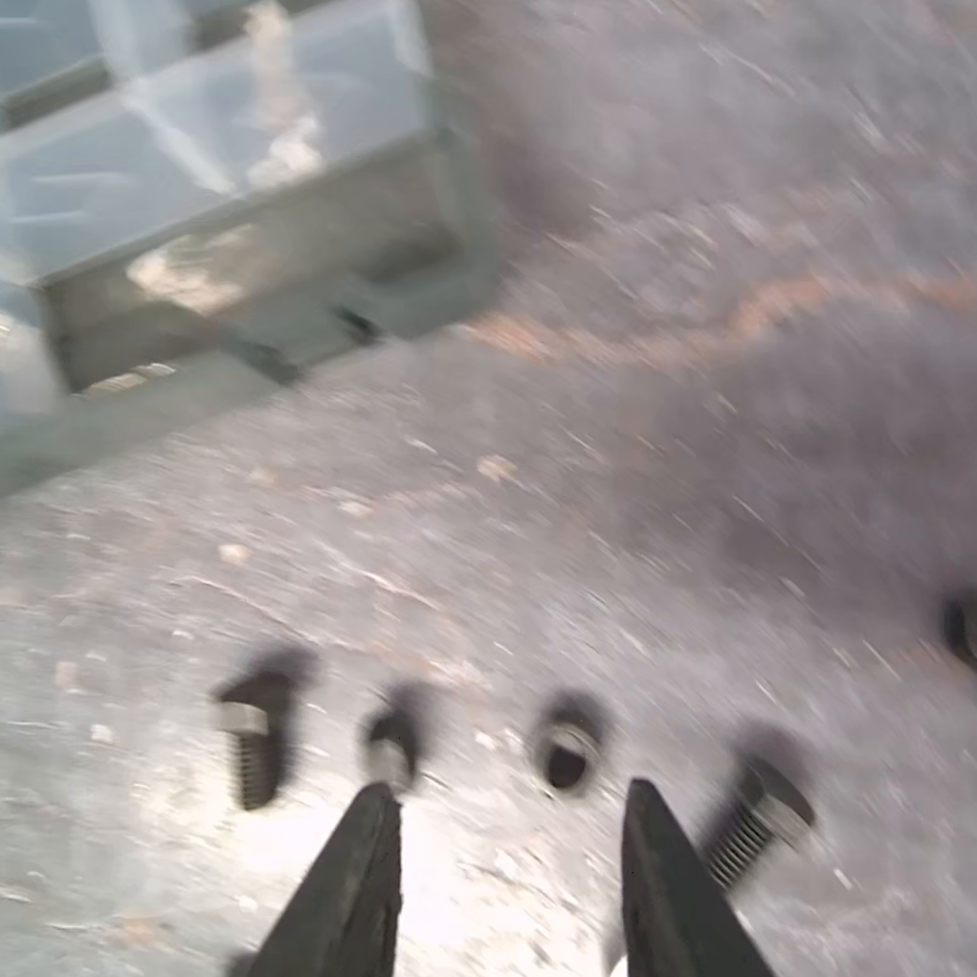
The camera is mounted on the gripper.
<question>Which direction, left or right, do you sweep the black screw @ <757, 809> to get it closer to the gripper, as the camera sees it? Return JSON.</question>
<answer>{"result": "left"}</answer>
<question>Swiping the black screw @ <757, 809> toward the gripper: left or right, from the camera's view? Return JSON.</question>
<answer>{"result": "left"}</answer>
